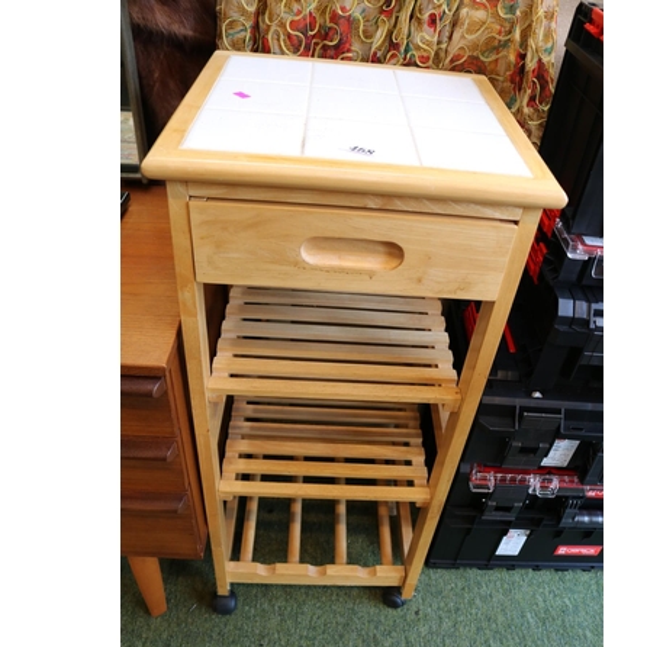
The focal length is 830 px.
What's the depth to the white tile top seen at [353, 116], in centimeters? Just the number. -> 88.6
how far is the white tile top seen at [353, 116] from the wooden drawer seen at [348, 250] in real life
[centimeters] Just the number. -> 15.1
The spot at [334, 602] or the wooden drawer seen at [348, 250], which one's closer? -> wooden drawer seen at [348, 250]
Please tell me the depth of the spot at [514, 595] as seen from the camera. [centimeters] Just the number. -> 130.9
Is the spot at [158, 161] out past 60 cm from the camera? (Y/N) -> Y
